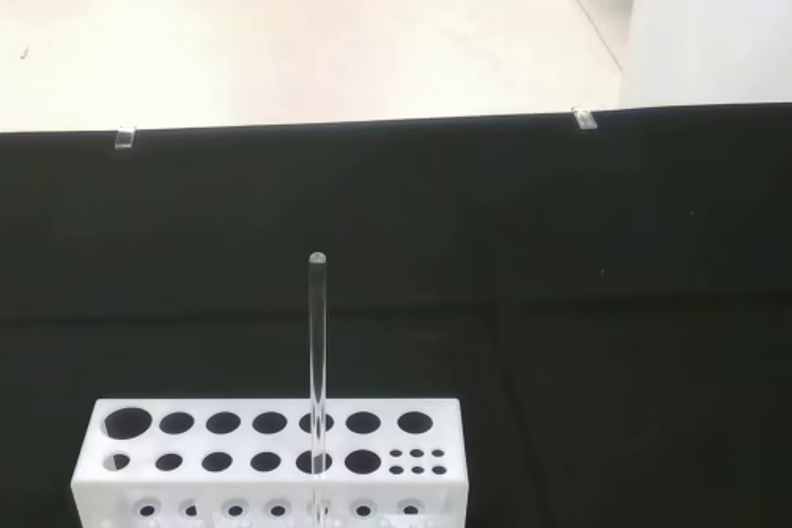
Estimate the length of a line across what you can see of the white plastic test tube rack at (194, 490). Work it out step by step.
True span: about 22.7 cm
Opposite edges: (77, 509), (465, 509)
Span in pixels = 465 - 77 = 388 px
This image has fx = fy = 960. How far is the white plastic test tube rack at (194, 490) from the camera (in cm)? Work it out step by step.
Depth = focal length * true span / span in pixels = 960 * 22.7 / 388 = 56.2 cm
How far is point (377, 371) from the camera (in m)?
0.755
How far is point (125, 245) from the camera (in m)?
0.893
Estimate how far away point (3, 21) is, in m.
3.094
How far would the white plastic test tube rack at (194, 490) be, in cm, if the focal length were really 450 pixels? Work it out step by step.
Depth = focal length * true span / span in pixels = 450 * 22.7 / 388 = 26.3 cm
